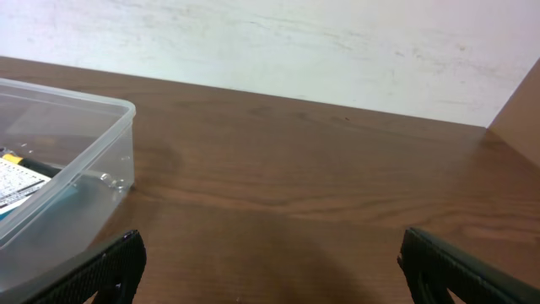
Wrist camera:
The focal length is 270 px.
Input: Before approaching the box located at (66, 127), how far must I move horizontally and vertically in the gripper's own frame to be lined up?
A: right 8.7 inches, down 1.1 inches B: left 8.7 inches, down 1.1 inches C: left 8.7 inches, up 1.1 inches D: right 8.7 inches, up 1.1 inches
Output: B
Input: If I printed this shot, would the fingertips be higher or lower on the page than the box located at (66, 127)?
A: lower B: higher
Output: A
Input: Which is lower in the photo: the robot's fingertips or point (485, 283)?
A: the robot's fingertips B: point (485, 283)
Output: B
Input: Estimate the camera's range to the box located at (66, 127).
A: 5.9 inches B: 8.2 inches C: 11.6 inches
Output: C
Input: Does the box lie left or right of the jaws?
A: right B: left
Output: B
